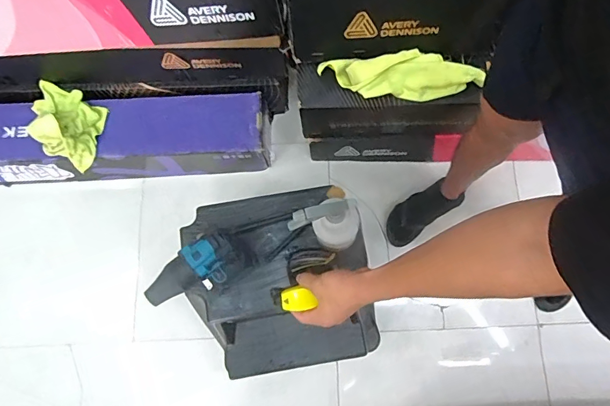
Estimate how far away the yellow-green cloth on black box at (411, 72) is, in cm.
99.1
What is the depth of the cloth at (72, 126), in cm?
118.6
